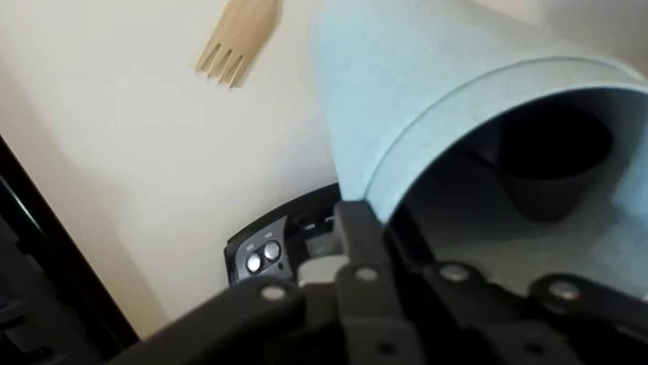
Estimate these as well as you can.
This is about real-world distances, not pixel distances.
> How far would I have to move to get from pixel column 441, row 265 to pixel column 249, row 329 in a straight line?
About 4.4 cm
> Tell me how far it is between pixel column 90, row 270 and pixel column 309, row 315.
About 31.5 cm
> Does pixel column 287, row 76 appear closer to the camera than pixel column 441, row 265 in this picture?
No
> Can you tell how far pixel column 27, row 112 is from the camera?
About 33.7 cm
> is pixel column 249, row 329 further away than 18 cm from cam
No
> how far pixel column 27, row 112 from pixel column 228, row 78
About 10.8 cm
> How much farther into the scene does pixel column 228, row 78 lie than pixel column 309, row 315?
About 23.0 cm
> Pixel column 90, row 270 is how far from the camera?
About 40.3 cm
